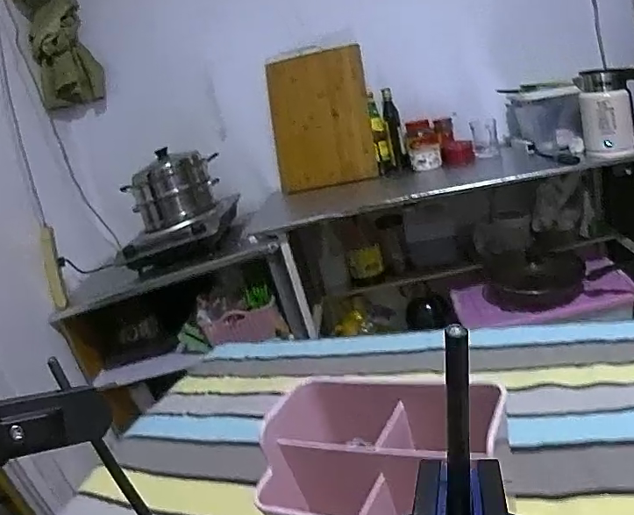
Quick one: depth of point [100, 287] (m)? approximately 1.56 m
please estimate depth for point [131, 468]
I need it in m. approximately 0.57 m
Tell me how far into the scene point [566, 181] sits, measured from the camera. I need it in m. approximately 1.49 m
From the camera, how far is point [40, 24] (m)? approximately 1.54 m
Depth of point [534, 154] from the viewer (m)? approximately 1.49 m
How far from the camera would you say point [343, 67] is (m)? approximately 1.64 m
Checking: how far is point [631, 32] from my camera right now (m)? approximately 1.54 m
